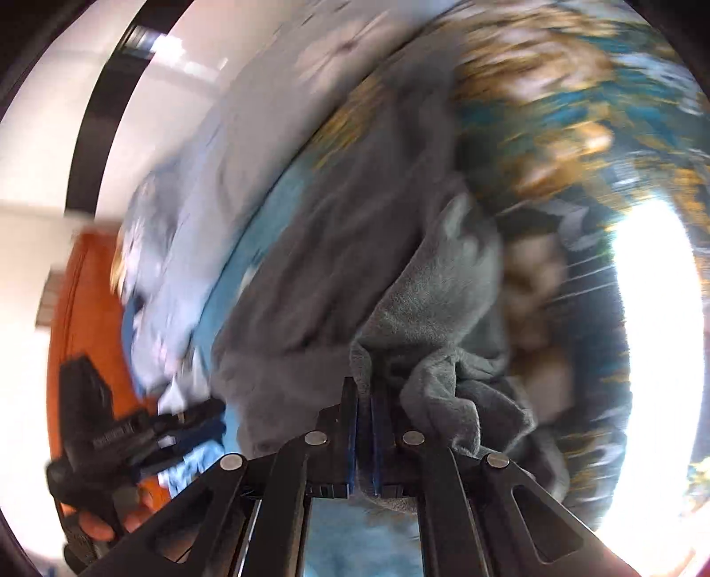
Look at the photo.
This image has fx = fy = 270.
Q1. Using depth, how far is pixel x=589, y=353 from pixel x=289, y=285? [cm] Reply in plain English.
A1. Straight-line distance, pixel x=589, y=353 to pixel x=289, y=285: 30.9 cm.

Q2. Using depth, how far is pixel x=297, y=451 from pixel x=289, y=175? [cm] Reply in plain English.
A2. Straight-line distance, pixel x=297, y=451 to pixel x=289, y=175: 41.7 cm.

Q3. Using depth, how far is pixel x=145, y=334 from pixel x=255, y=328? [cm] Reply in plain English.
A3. Straight-line distance, pixel x=145, y=334 to pixel x=255, y=328: 69.8 cm.

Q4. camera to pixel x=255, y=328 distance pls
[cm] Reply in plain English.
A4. Pixel x=255, y=328 appears at a camera distance of 34.9 cm.

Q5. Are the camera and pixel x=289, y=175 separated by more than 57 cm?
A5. no

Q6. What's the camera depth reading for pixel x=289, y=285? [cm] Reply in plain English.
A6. In this image, the depth of pixel x=289, y=285 is roughly 31.9 cm.

